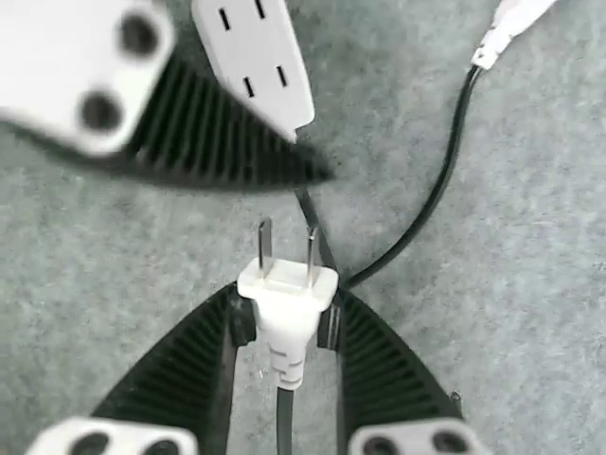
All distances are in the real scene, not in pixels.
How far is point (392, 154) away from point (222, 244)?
0.267ft

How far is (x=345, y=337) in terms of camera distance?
4.08 inches

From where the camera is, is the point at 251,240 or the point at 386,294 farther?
the point at 386,294

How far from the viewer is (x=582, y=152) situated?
7.99 inches

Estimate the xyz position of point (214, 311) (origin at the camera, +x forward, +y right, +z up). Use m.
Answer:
(0.108, -0.025, -0.021)

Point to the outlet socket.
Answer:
(254,57)

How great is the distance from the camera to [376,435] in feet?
0.243

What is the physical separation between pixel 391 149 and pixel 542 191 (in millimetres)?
80

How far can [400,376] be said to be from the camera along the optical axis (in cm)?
9.0

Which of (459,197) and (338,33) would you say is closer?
(338,33)

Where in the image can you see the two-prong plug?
(285, 285)

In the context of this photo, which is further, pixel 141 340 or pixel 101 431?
pixel 141 340

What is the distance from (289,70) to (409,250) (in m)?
0.098

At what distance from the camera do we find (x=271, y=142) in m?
0.087

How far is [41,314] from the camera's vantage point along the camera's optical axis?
0.171 metres

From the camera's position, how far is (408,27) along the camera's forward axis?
0.169 meters

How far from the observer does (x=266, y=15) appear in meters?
0.139

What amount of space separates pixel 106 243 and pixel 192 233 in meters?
0.033

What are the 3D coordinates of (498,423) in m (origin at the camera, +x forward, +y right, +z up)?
(0.241, 0.105, -0.110)
